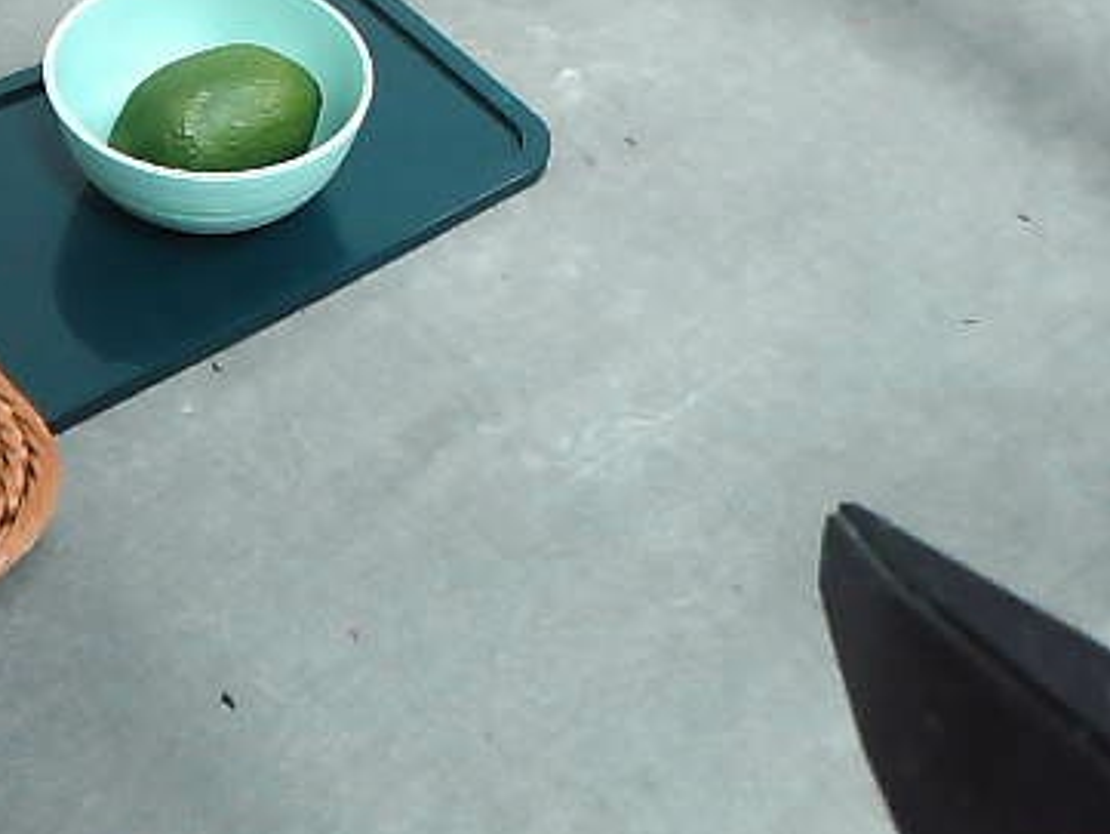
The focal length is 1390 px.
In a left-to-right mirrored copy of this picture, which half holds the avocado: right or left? Right.
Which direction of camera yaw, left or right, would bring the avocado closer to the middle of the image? Left.
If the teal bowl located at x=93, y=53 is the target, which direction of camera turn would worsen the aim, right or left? Right.
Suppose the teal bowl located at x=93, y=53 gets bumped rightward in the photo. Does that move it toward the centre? Yes.
